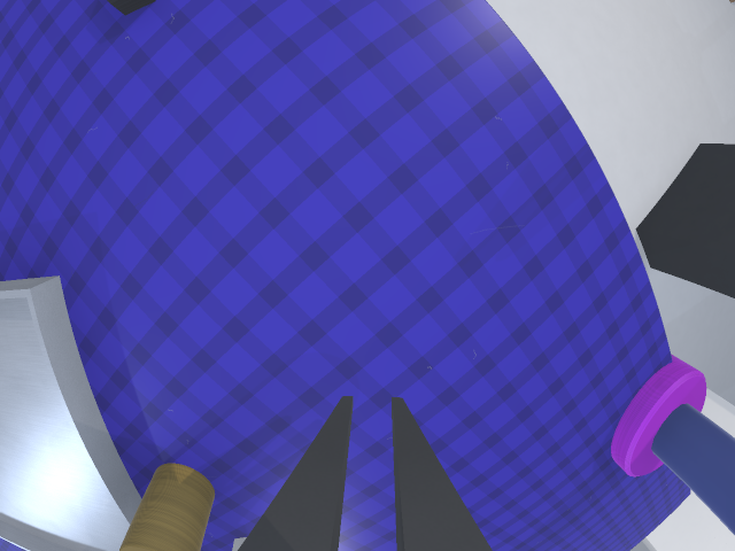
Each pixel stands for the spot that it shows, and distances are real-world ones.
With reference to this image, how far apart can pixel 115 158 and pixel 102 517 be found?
0.228 m

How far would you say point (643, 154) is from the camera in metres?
0.954

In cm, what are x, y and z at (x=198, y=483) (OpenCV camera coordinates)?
(-8.6, 10.6, 14.7)

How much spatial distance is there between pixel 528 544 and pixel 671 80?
1590 mm

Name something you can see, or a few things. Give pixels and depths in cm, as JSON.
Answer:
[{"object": "cylinder", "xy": [171, 511], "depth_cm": 12.2}]

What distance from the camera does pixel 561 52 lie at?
84.2 cm

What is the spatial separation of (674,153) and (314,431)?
155.3 centimetres

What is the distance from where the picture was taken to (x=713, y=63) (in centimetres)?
88.7

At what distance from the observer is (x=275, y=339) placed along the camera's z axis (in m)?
0.141

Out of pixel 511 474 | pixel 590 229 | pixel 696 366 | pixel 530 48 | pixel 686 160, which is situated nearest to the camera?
pixel 590 229

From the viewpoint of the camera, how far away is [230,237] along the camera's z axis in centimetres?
12.9

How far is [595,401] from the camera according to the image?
0.571 feet

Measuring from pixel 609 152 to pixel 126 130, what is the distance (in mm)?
1257

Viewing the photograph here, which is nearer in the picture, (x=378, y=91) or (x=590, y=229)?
(x=378, y=91)

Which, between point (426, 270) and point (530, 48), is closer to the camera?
point (426, 270)

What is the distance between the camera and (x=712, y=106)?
0.937m

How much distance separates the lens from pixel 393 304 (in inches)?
5.63

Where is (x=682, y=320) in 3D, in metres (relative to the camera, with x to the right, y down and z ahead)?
(1.420, 0.204, 1.170)
